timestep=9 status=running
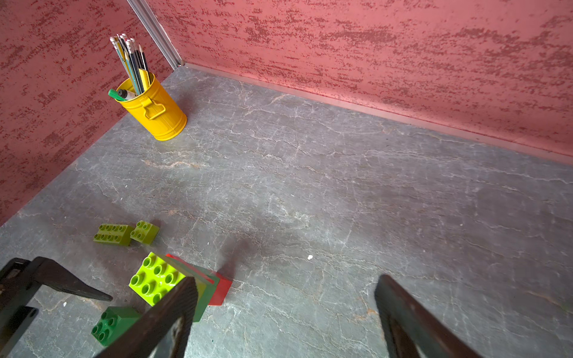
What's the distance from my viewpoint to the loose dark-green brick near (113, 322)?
26.7 centimetres
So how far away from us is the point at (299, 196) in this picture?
34.5 centimetres
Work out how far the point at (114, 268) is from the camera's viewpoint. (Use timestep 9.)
35.4 centimetres
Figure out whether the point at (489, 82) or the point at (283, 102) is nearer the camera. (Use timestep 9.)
The point at (489, 82)
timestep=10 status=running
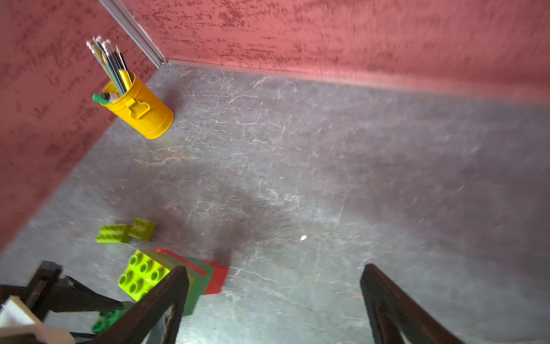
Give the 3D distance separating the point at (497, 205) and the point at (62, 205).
83.6 centimetres
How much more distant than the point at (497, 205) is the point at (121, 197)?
20.5 centimetres
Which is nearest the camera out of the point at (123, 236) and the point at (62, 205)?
The point at (123, 236)
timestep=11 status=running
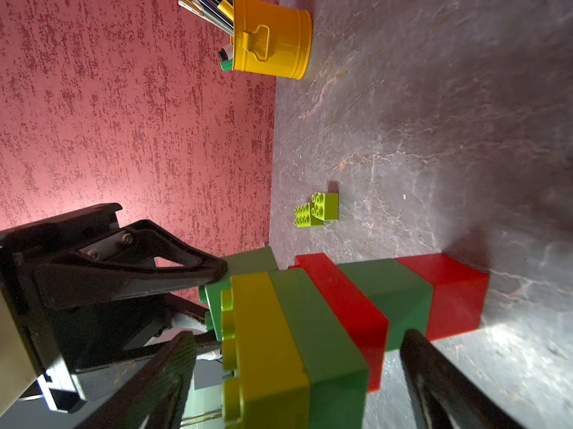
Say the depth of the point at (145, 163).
65.9 centimetres
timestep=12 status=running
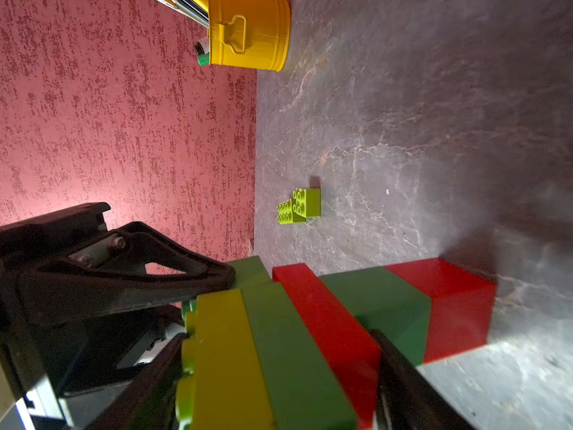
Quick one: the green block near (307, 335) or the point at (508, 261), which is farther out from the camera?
The point at (508, 261)
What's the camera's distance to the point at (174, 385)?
8.4 centimetres
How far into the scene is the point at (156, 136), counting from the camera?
62.2 centimetres
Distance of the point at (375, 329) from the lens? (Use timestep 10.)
8.4 centimetres
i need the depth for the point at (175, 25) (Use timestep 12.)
55.2 centimetres
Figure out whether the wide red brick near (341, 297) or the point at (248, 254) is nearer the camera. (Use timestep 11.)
The wide red brick near (341, 297)
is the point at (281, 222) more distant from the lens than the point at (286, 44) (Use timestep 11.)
Yes
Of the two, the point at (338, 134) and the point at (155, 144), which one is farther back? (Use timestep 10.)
The point at (155, 144)
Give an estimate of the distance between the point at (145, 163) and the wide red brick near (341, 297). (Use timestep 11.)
70.2 centimetres
